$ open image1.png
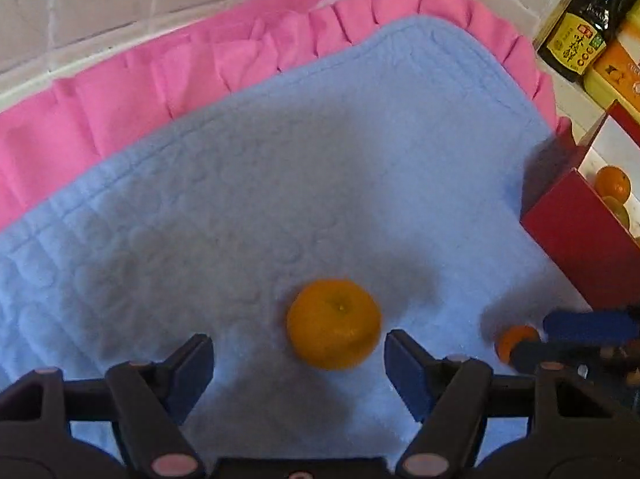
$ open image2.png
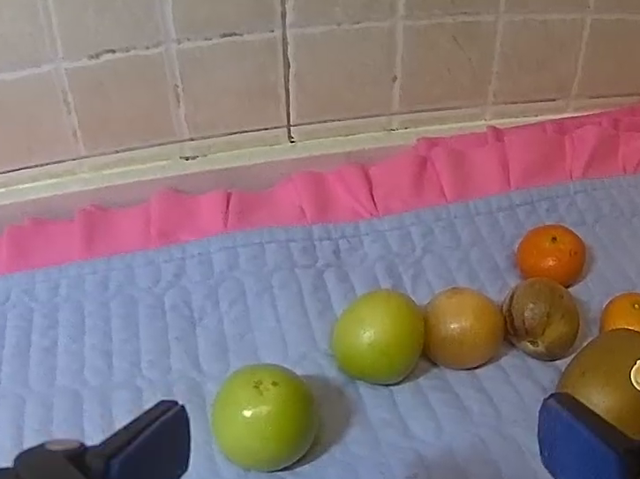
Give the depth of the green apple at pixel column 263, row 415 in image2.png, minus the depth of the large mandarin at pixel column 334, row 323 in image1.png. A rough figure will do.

0.11 meters

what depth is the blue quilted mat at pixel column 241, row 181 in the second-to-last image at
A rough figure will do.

0.22 meters

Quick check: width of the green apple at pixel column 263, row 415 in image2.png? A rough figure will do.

0.05 meters

